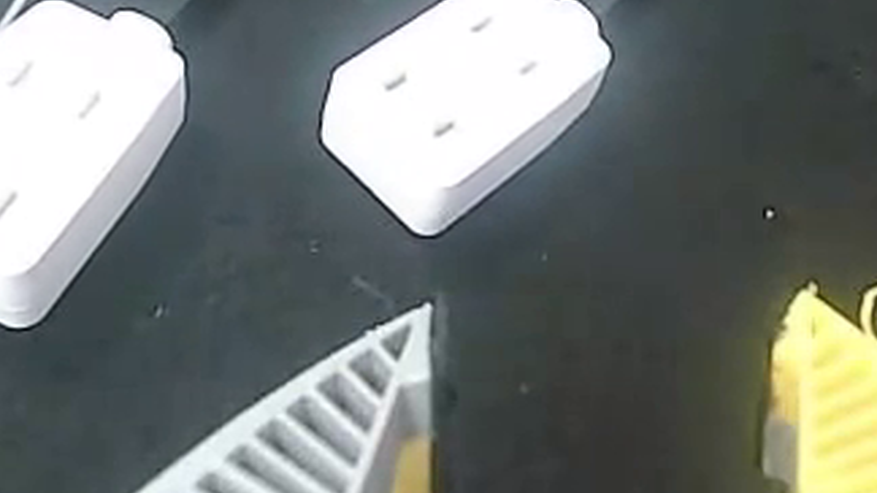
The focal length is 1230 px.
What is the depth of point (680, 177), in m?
0.240
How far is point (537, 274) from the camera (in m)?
0.220
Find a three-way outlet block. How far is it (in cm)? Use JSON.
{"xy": [14, 155], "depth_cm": 18.6}
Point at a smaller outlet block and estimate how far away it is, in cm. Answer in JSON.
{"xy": [464, 98], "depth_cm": 21.2}
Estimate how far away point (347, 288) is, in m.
0.210
